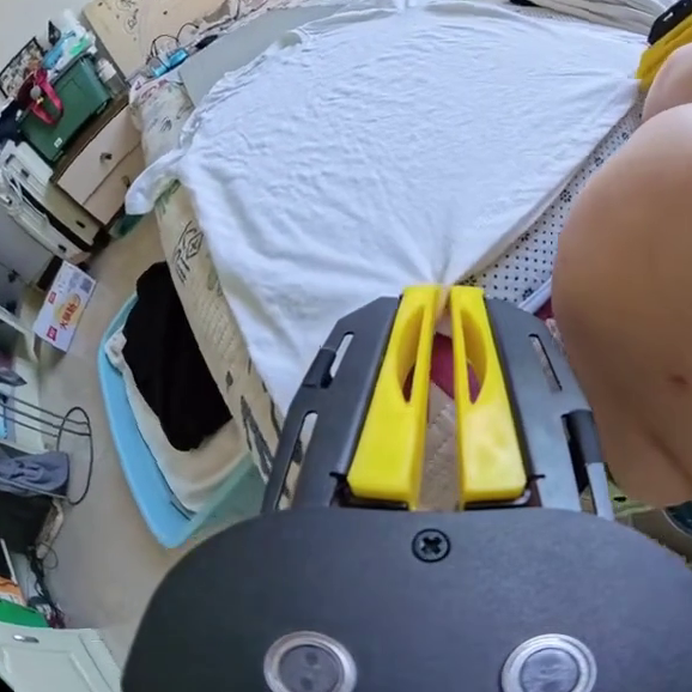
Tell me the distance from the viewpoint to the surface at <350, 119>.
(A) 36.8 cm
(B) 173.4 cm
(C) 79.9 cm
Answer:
A
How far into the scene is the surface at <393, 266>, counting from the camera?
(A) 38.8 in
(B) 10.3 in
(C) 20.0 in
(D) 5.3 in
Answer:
B
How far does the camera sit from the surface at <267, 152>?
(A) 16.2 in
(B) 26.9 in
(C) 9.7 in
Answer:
A
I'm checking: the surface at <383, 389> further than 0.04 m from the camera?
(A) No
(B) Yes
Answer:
B
